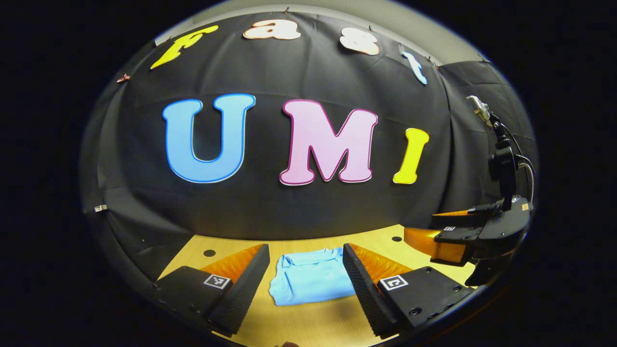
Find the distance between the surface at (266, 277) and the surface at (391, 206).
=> Approximately 62.5 cm
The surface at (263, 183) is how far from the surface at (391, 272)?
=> Approximately 45.2 cm
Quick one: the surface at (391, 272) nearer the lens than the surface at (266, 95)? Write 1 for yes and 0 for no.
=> 1
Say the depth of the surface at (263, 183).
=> Approximately 47.9 cm
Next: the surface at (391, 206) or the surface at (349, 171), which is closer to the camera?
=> The surface at (349, 171)
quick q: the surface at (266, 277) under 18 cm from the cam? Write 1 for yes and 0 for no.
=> 0
